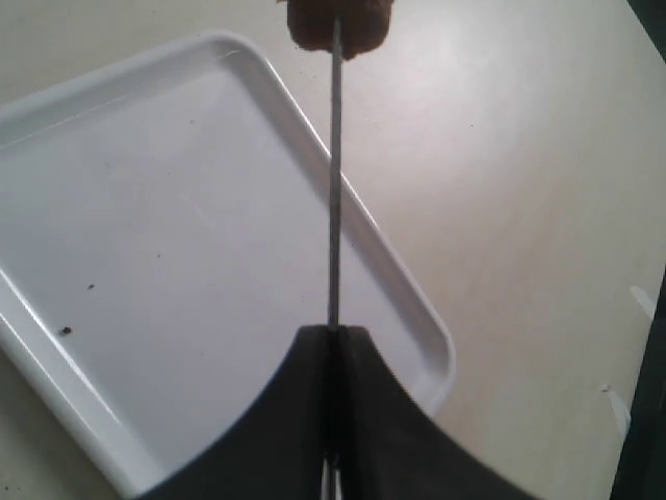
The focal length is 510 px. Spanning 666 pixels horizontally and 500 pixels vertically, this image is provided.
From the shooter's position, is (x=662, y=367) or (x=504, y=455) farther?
(x=662, y=367)

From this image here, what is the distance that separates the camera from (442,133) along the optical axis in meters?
0.401

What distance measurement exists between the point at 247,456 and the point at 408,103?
35.0 cm

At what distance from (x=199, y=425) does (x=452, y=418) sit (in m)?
0.169

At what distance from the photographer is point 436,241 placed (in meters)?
0.366

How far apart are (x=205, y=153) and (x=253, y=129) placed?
0.036 m

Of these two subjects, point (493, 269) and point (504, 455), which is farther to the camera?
point (493, 269)

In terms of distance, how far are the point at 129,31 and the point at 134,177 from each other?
8.2cm

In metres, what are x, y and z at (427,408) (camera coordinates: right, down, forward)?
(0.059, 0.112, 0.317)

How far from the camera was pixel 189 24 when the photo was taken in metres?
0.296

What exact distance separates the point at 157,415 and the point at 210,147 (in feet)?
0.451

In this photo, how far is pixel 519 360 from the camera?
383mm

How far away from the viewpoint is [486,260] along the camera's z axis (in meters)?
0.391

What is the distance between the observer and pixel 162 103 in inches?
10.69

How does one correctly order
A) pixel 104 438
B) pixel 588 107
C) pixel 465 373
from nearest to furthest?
1. pixel 104 438
2. pixel 465 373
3. pixel 588 107

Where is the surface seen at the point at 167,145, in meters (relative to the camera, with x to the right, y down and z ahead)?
(-0.085, -0.042, 0.267)

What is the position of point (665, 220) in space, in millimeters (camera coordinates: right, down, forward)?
(376, -7, 583)

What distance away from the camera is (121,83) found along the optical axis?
26.1 cm

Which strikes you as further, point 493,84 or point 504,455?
point 493,84

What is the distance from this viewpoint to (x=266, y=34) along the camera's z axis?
1.070ft

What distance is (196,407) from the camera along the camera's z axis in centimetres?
24.2

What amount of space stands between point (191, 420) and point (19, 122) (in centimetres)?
15.5

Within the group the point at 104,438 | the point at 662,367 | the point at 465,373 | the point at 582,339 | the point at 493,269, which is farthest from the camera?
the point at 662,367
